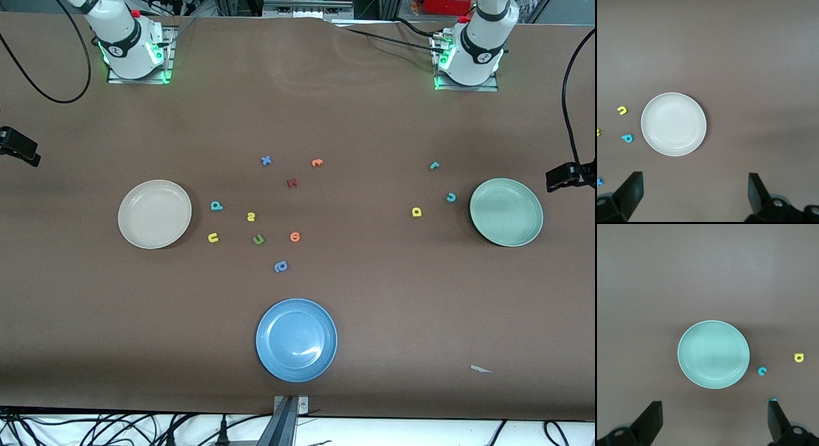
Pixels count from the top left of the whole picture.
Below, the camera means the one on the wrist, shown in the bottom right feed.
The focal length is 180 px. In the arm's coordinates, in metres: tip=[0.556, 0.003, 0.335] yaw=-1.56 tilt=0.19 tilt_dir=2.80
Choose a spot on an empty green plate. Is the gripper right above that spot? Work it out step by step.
Empty green plate: pixel (713, 354)
Spot straight below the gripper: (730, 328)
Gap right in the picture ≈ -0.051 m
Gap up in the picture ≈ -0.077 m
Picture right, in the arm's axes = (cos(yaw), sin(yaw)) = (cos(-1.56), sin(-1.56)) = (0.011, -1.000)
Picture up, in the arm's axes = (-sin(yaw), cos(yaw)) = (1.000, 0.011)
Move = gap right × picture right + gap up × picture up = -0.051 × (0.011, -1.000) + (-0.077) × (1.000, 0.011) = (-0.078, 0.050) m
New position = tip + move = (0.556, 0.003) + (-0.078, 0.050) = (0.478, 0.053) m
Length of the move = √((-0.078)² + 0.050²) = 0.093 m
Lined up (within 0.02 m)? 0.093 ≥ 0.02, so no
